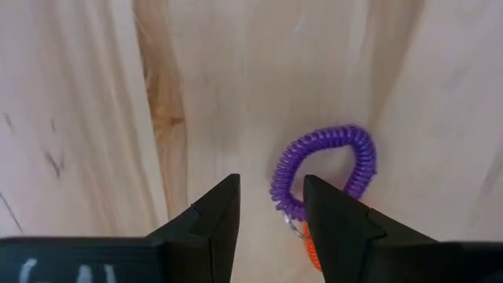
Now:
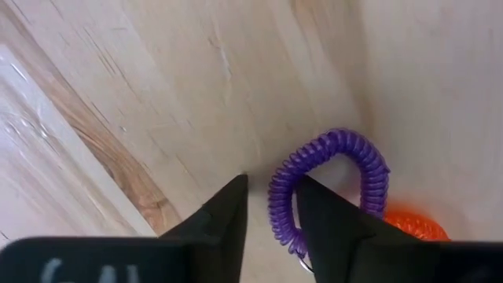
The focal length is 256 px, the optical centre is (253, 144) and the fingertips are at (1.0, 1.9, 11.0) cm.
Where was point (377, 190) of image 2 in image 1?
[360, 183]
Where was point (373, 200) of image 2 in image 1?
[354, 189]
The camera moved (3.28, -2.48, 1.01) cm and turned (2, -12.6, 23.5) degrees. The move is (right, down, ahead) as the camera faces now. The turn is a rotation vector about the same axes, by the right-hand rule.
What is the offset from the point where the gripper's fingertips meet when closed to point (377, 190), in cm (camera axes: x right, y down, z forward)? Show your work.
Match in image 1: (360, 183)
Lens distortion: small
Corrected for the turn = (360, 183) rotated by (-2, 12.6, -23.5) degrees = (443, 133)
Disparity in x = 443 - 377 = 66 px
Pixels from centre = 443 - 253 = 190 px
Depth = (focal length * move right - pixels from centre * move ahead) / disparity = (256 * 3.28 - 190 * 1.01) / 66 = (839.68 - 191.9) / 66 = 647.78 / 66 = 9.8 cm
Right of the camera = (x - centre x) * depth / focal length = (377 - 253) * 9.8 / 256 = 4.7 cm
Down from the camera = (y - centre y) * depth / focal length = (190 - 144) * 9.8 / 256 = 1.8 cm
From the fingertips = (right, down, depth) - fingertips = (4.7, 1.8, 9.8) - (1.0, 1.9, 11.0) = (3.7, -0.1, -1.2) cm
Between the fingers? maybe
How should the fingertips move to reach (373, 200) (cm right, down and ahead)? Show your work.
Match in image 1: (354, 189)
Lens distortion: small
Corrected for the turn = (354, 189) rotated by (-2, 12.6, -23.5) degrees = (439, 142)
Disparity in x = 439 - 373 = 66 px
Pixels from centre = 439 - 253 = 186 px
Depth = (focal length * move right - pixels from centre * move ahead) / disparity = (256 * 3.28 - 186 * 1.01) / 66 = (839.68 - 187.86) / 66 = 651.82 / 66 = 9.9 cm
Right of the camera = (x - centre x) * depth / focal length = (373 - 253) * 9.9 / 256 = 4.6 cm
Down from the camera = (y - centre y) * depth / focal length = (200 - 144) * 9.9 / 256 = 2.2 cm
From the fingertips = (right, down, depth) - fingertips = (4.6, 2.2, 9.9) - (1.0, 1.9, 11.0) = (3.6, 0.3, -1.1) cm
Between the fingers? maybe
